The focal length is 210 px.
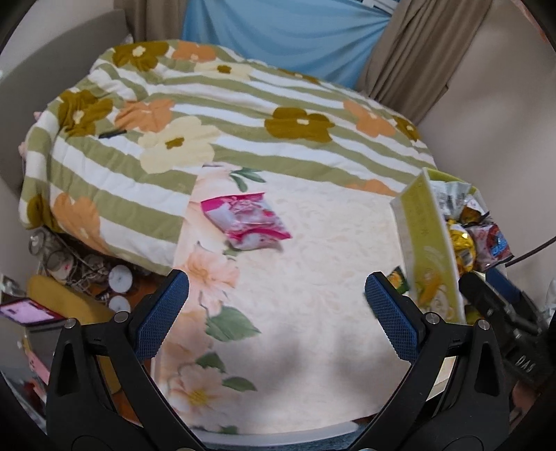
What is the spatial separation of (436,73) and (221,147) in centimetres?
145.8

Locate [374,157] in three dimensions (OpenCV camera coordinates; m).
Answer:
(0.396, -0.228, 0.803)

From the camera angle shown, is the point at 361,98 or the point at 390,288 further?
the point at 361,98

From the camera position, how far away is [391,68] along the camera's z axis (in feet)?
3.184

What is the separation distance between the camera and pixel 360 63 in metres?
1.131

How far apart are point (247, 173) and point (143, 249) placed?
0.354 m

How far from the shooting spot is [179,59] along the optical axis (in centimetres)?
76.0

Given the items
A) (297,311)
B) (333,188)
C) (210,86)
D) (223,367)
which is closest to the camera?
(223,367)

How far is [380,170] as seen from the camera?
77.5 cm

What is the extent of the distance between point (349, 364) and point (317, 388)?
5.9 cm

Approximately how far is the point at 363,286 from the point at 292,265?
12.8 cm

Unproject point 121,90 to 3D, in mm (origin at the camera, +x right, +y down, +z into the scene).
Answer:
(-630, -490, 576)

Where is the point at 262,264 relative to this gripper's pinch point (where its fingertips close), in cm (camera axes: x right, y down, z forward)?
(-2.2, 3.8, 16.5)

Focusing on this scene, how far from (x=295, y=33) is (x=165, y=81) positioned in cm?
86.4

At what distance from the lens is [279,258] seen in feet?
1.002

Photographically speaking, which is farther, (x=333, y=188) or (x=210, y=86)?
(x=210, y=86)

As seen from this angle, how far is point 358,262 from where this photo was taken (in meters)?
0.334

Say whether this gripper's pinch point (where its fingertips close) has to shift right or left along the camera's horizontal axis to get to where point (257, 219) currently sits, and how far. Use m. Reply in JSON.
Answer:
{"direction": "left", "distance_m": 0.028}

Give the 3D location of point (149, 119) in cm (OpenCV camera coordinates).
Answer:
(-46.8, -33.9, 62.4)

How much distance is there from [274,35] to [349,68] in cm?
55.7

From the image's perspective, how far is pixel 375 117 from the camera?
89.5 cm

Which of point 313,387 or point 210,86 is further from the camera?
point 210,86

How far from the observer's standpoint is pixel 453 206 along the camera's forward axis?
12.01 inches

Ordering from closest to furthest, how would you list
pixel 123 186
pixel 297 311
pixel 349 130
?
pixel 297 311
pixel 123 186
pixel 349 130

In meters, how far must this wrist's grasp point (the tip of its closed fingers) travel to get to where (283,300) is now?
0.169

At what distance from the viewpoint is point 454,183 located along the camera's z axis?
310 millimetres

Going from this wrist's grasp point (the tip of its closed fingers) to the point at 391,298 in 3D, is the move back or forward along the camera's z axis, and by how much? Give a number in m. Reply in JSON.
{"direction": "back", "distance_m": 0.049}
